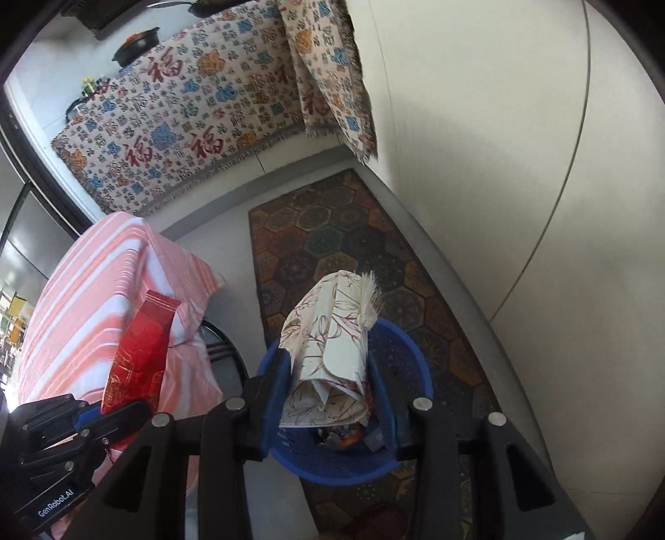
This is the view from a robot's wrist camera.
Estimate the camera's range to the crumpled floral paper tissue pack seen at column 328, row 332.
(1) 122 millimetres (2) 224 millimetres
1
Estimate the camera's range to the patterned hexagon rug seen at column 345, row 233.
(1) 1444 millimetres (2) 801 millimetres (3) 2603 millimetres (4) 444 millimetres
2
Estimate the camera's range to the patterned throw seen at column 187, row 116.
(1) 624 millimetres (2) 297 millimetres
1
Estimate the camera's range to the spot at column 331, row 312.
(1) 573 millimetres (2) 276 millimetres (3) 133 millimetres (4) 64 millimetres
3
